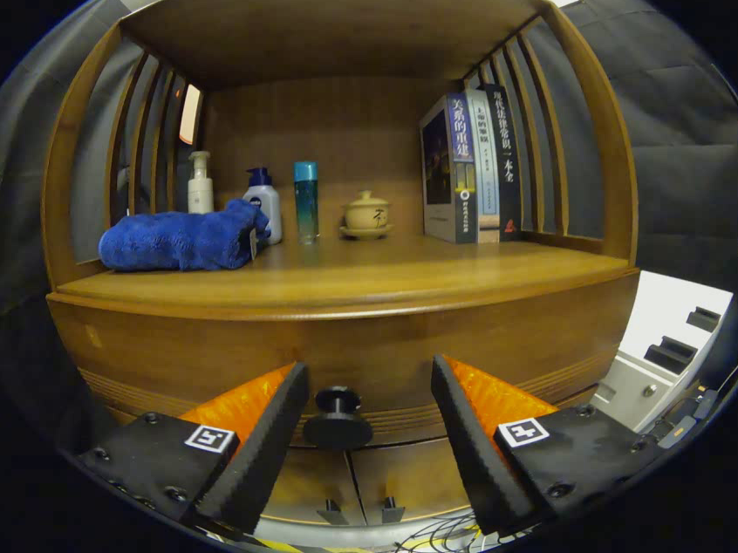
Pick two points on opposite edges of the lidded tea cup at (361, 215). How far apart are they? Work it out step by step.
Physical size ~ 6.9 cm
Edge pixels: (344, 215), (388, 215)
Apparent size = 388 - 344 = 44 px
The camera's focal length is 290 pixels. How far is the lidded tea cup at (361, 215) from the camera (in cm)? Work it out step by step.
Distance = focal length * physical size / apparent size = 290 * 6.9 / 44 = 45.5 cm
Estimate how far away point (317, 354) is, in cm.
15.8
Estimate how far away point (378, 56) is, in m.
0.386
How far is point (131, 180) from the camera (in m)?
0.260
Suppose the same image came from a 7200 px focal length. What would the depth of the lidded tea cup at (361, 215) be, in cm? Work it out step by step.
Distance = focal length * physical size / apparent size = 7200 * 6.9 / 44 = 1129.1 cm
